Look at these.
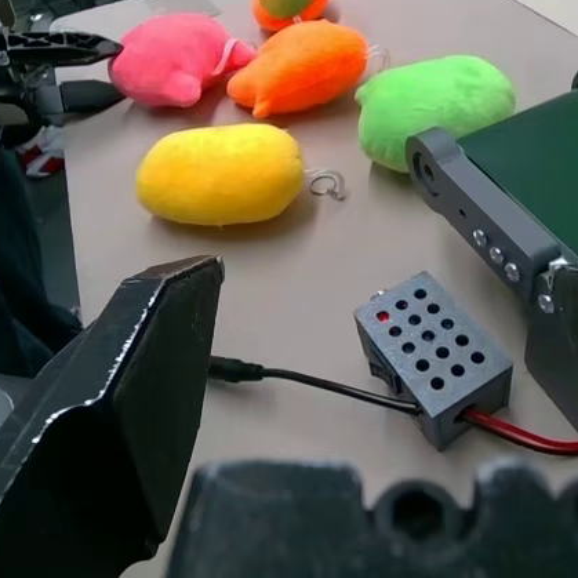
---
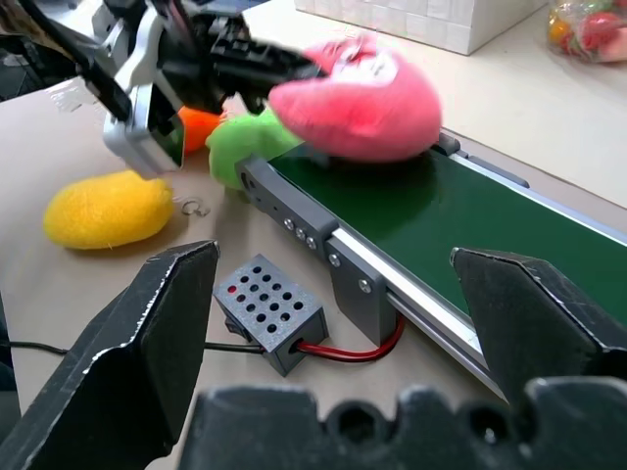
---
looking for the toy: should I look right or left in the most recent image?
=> Left.
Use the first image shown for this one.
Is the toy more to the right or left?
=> Right.
